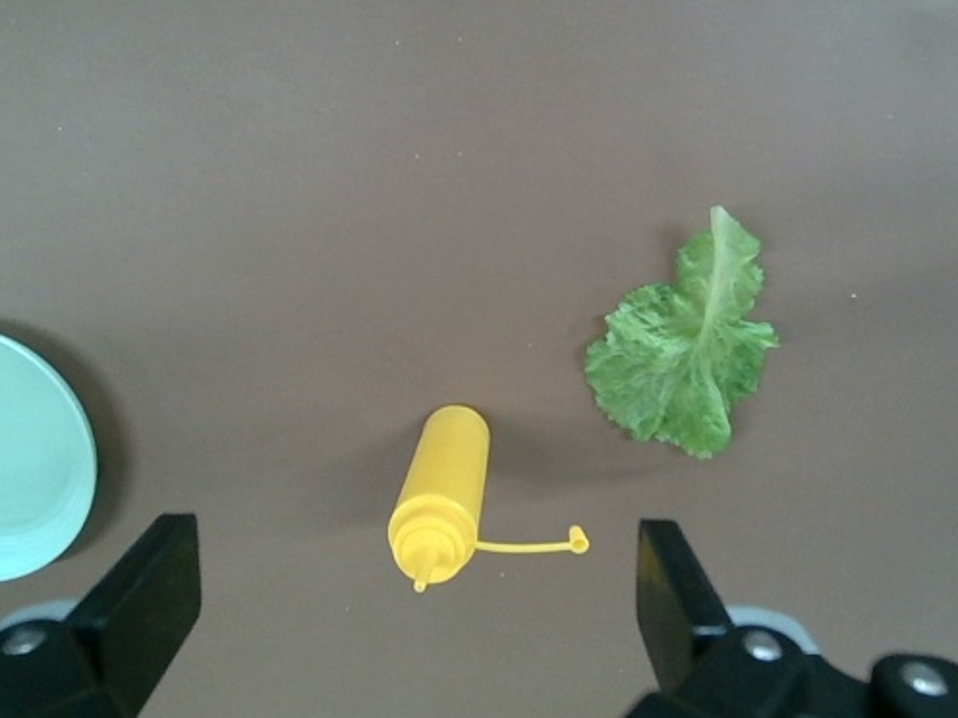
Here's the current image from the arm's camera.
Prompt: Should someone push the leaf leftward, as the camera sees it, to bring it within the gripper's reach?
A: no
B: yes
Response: B

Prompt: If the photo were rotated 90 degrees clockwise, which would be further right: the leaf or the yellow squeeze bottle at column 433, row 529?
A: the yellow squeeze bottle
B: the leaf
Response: B

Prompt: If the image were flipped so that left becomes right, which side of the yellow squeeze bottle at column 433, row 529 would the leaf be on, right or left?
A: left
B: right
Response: A

